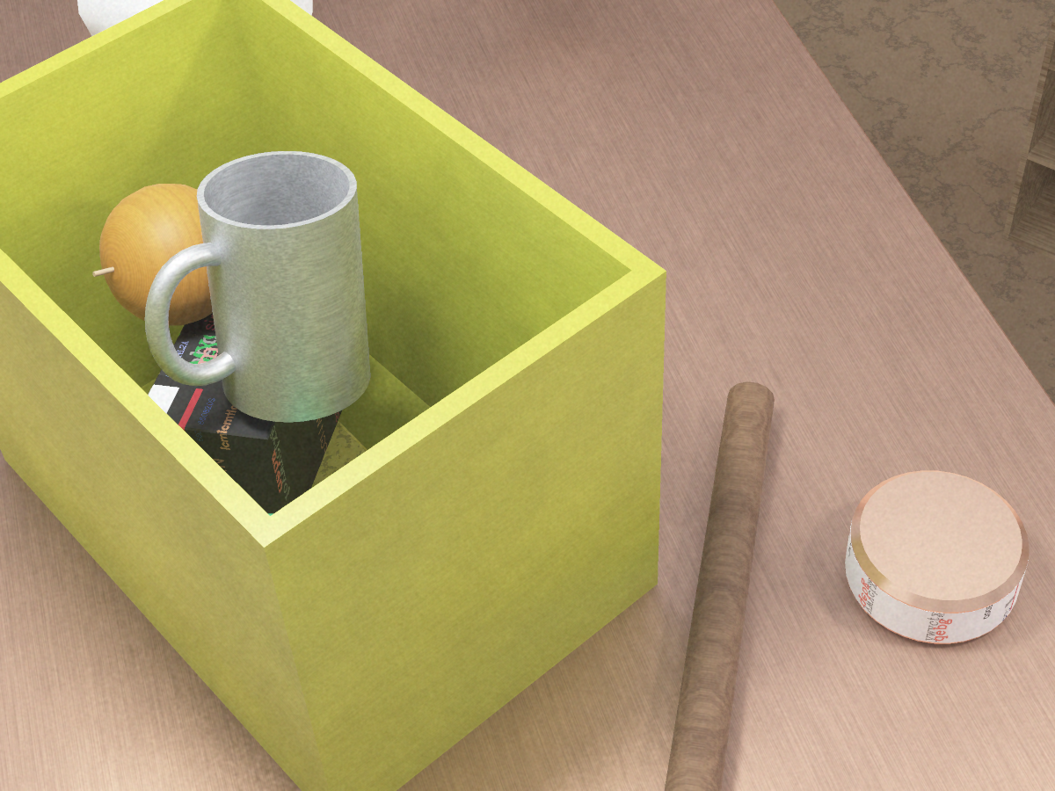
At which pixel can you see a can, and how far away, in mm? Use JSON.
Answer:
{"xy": [936, 556], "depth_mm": 813}

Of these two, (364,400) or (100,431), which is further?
(364,400)

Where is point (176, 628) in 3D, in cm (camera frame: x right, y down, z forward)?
(-16.7, 11.1, 80.7)

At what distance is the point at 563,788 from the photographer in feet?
2.557

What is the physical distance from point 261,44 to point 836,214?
36.9 centimetres

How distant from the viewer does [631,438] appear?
0.746 metres

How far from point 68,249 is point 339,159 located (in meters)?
0.145

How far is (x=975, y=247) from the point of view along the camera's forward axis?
2.153 m

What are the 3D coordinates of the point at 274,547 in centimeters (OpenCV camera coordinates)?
(-9.0, 5.4, 60.8)

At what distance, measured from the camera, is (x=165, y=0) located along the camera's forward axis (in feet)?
2.695

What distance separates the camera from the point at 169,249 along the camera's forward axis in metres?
0.790

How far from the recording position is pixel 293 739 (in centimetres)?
73.9

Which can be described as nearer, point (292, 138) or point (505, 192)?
point (505, 192)

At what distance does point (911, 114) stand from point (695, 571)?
1.606m

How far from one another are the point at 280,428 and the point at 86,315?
0.160m

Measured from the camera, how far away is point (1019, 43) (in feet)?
7.935

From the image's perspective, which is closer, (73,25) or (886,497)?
(886,497)

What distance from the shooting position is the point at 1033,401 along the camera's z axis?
920mm
